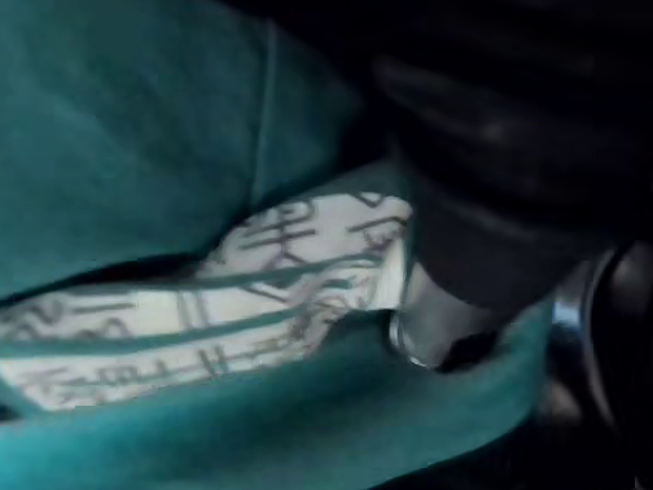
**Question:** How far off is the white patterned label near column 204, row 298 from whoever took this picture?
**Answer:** Approx. 7.1 cm.

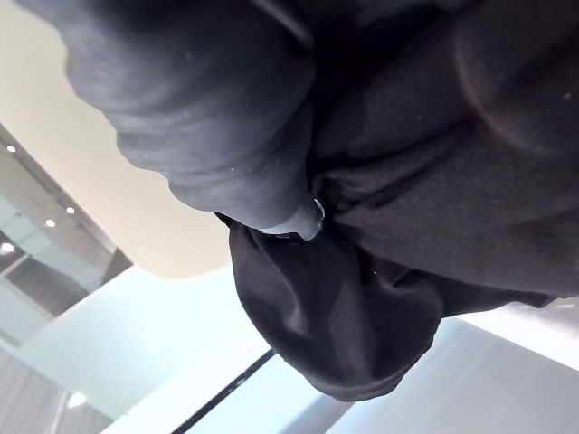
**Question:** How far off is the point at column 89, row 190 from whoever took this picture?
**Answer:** Approx. 30.2 cm.

